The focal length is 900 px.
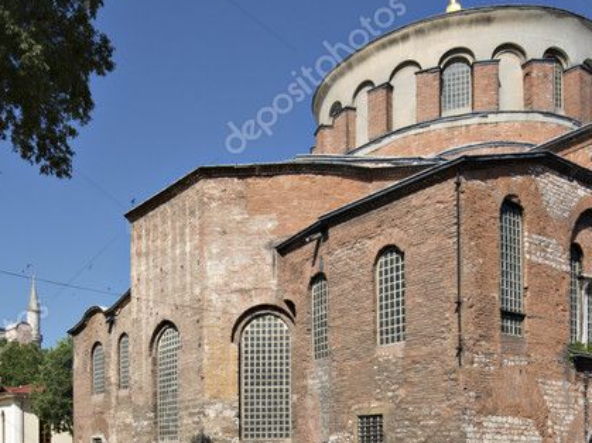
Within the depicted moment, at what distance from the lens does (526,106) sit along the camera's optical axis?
31816mm

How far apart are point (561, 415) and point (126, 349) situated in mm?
17441

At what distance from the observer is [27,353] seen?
68.7m

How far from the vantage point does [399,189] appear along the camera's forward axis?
21.1 m

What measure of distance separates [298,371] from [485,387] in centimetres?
790

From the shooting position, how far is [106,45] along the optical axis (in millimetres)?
16432

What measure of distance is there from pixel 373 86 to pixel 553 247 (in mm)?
15534

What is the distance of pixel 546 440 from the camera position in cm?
1963

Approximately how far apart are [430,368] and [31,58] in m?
10.7

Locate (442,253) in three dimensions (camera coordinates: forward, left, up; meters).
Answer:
(19.66, -3.12, -0.65)

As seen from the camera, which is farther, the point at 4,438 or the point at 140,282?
the point at 4,438

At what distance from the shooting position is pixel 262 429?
1027 inches

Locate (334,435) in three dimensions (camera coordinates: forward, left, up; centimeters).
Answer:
(2308, -92, -529)

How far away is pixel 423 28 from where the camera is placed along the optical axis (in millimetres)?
33651

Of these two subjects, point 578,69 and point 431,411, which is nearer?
point 431,411

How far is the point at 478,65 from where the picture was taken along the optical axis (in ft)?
106

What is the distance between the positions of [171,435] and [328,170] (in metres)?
9.42

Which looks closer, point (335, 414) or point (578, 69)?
point (335, 414)

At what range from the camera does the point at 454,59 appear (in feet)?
109

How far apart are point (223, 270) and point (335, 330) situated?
4.75 m

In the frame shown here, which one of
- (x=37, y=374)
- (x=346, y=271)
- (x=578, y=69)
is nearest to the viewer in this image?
(x=346, y=271)

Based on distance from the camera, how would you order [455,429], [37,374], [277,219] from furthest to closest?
1. [37,374]
2. [277,219]
3. [455,429]

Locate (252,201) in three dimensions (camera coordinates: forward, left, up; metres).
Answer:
(27.11, 1.33, 0.64)
